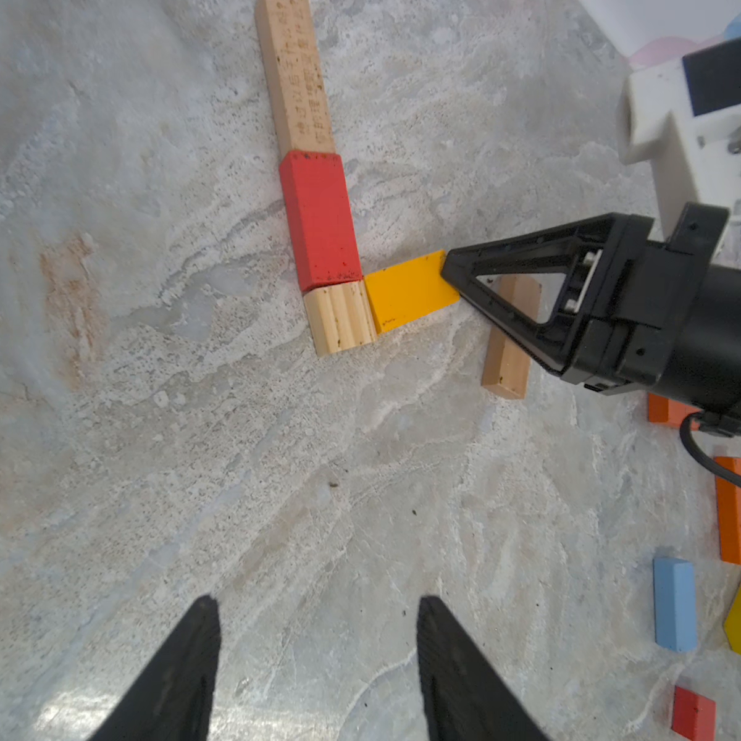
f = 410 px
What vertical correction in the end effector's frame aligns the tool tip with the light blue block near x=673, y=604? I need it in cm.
down: 20.1
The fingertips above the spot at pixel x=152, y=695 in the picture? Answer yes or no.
yes
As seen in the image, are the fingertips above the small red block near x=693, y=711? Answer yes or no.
yes
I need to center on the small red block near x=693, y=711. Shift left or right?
right
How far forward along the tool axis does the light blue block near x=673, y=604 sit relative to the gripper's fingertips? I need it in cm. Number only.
14.8
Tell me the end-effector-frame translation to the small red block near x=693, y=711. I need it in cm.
right: 28.7, down: 27.1 and forward: 11.3
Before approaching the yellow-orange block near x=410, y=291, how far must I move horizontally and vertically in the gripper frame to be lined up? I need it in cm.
right: 4.8 and up: 2.6
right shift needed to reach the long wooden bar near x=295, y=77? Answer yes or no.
no
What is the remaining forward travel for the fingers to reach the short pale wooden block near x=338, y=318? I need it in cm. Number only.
12.9
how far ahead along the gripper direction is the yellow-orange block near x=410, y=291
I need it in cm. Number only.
15.5
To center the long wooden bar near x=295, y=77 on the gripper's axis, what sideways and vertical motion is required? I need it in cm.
left: 1.2 and up: 11.9
